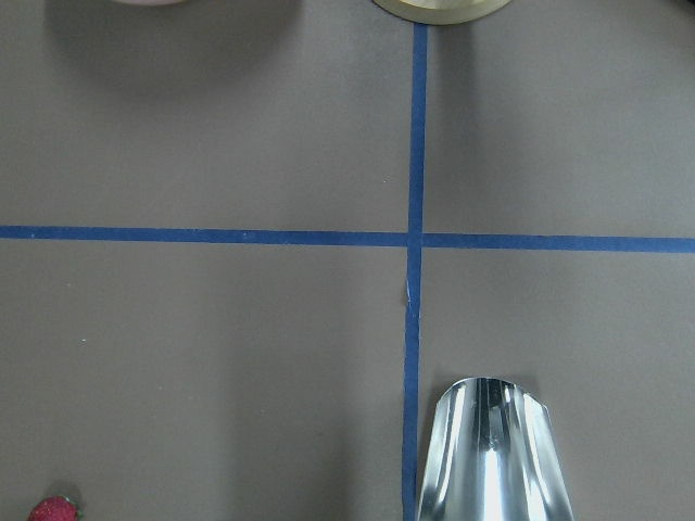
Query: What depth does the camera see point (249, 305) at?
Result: around 36.4 centimetres
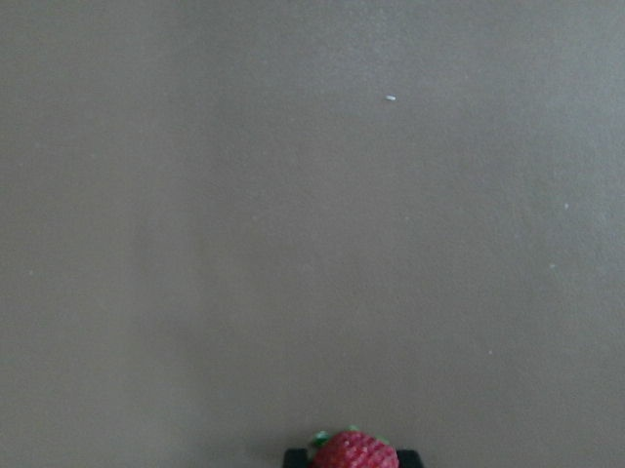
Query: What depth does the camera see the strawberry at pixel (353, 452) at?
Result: around 13.9 centimetres
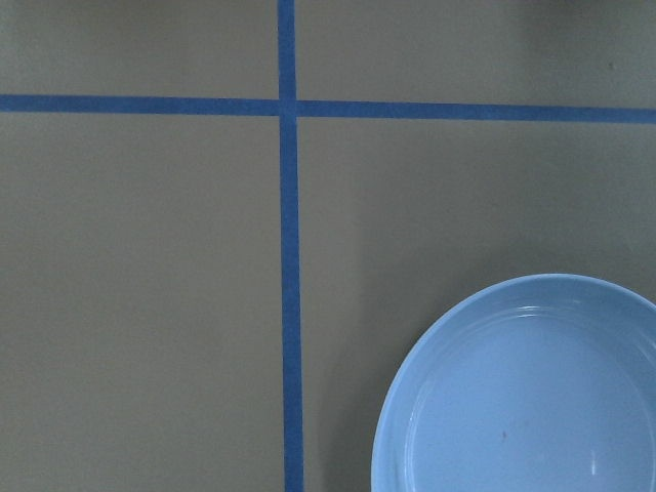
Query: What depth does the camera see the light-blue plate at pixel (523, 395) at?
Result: around 26.4 centimetres
